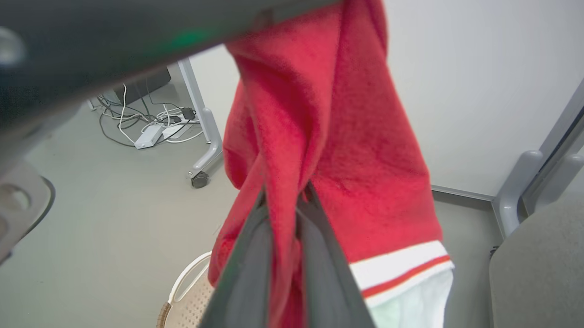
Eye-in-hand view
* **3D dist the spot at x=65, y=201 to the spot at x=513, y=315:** 135.2 centimetres
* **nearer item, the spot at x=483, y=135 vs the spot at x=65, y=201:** the spot at x=483, y=135
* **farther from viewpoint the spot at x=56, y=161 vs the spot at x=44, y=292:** the spot at x=56, y=161
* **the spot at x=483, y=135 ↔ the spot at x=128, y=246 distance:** 102.1 centimetres
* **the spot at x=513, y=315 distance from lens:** 31.2 centimetres
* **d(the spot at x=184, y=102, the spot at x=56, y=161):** 76.8 centimetres
